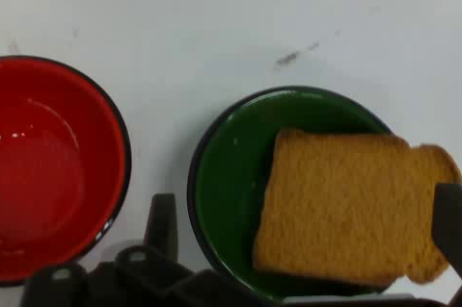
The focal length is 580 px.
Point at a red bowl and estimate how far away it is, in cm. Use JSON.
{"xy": [11, 167], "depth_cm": 42.8}
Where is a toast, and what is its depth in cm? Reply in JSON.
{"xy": [349, 206], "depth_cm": 37.9}
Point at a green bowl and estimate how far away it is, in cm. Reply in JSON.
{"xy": [228, 167], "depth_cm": 41.2}
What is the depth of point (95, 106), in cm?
39.7
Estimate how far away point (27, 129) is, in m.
0.431
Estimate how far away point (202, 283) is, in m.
0.118
